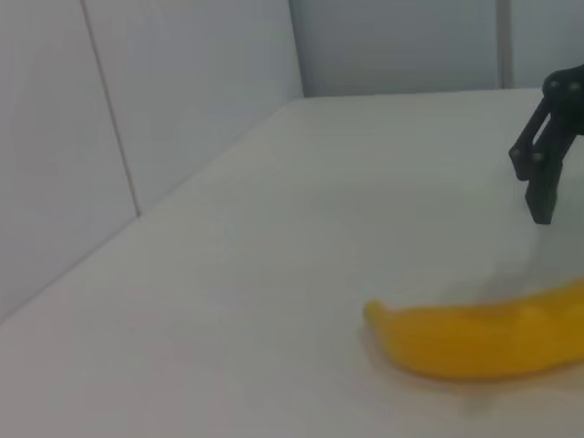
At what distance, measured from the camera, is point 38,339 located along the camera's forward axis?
525mm

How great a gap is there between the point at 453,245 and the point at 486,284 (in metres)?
0.059

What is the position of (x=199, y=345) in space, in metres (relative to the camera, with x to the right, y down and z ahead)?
(-0.057, 0.078, 0.485)

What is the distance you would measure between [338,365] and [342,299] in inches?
2.81

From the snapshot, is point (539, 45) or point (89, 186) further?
point (539, 45)

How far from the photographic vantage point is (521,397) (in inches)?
15.55

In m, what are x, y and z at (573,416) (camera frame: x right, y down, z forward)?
(0.132, 0.093, 0.378)

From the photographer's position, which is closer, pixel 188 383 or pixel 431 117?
pixel 188 383

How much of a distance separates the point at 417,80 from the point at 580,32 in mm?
186

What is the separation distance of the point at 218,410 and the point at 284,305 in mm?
105

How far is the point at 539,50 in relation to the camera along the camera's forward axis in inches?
33.98

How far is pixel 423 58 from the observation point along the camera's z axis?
916 millimetres

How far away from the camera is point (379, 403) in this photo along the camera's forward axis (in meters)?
0.408

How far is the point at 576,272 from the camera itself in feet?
1.617

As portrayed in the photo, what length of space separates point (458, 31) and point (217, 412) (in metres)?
0.606

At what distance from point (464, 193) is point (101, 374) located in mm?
316

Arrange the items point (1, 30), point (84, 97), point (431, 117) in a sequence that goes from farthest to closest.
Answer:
point (431, 117) → point (84, 97) → point (1, 30)

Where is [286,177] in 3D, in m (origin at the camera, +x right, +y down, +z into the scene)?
(-0.005, -0.039, 0.727)

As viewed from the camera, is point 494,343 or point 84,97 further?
point 84,97

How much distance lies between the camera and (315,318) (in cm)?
49.2

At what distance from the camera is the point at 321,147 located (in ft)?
2.582

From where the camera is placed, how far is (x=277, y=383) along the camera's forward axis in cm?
43.8

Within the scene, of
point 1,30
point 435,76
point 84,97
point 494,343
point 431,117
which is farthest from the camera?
point 435,76
